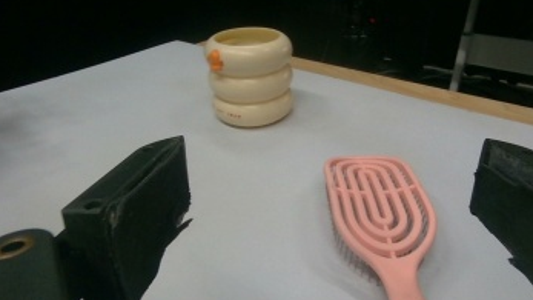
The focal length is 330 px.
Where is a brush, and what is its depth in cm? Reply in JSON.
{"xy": [383, 222], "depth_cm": 22.9}
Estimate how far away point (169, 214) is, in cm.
8.2
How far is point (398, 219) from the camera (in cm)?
23.4
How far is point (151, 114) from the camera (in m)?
0.434
